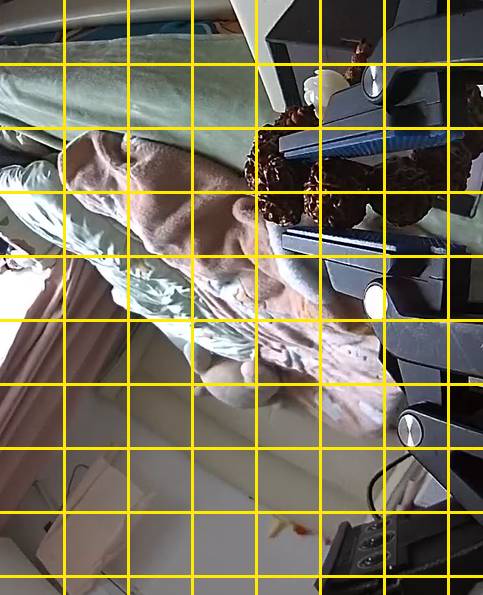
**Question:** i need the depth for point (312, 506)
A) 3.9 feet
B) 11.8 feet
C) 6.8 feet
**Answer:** C) 6.8 feet

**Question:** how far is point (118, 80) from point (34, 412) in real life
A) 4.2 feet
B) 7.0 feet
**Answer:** B) 7.0 feet

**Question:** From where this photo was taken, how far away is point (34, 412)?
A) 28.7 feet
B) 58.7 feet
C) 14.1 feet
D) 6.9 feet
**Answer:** D) 6.9 feet

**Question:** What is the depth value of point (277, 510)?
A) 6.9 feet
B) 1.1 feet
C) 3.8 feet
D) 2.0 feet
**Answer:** A) 6.9 feet

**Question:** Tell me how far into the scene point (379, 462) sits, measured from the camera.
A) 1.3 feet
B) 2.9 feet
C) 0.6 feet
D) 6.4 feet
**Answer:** D) 6.4 feet

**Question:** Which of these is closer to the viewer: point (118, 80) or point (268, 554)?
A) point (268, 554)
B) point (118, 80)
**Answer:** B) point (118, 80)

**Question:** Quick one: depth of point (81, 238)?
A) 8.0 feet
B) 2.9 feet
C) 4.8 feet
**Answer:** B) 2.9 feet

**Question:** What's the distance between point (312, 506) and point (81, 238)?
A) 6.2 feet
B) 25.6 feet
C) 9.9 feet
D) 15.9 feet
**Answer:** A) 6.2 feet

